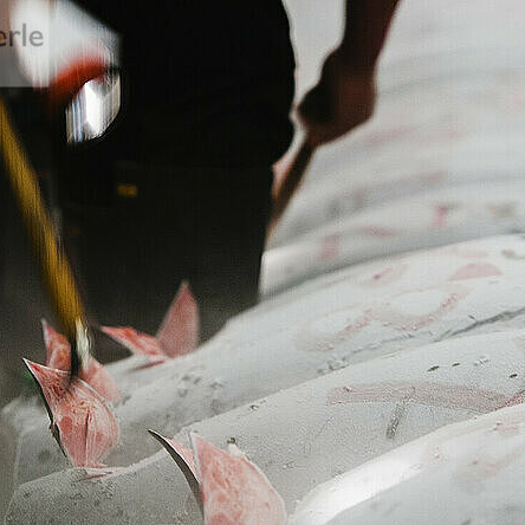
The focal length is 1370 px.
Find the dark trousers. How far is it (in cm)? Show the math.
Location: (172, 241)
Edge pixels: (77, 265), (266, 220)
Size in pixels = √((266 - 77)² + (265 - 220)²) = 194 px
True size ≈ 27.8 cm
Depth = focal length · true size / size in pixels = 1370 · 27.8 / 194 = 196.3 cm
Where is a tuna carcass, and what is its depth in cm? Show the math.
Location: (99, 381)
Edge pixels: (7, 452), (196, 308)
Size in pixels = √((196 - 7)² + (452 - 308)²) = 238 px
True size ≈ 29.9 cm
Depth = focal length · true size / size in pixels = 1370 · 29.9 / 238 = 172.1 cm
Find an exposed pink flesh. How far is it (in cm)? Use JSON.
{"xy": [238, 504], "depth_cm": 141.9}
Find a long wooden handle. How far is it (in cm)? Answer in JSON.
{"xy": [39, 226], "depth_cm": 183.7}
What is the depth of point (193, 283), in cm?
197.5
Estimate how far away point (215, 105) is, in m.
1.83
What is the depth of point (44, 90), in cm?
174.3
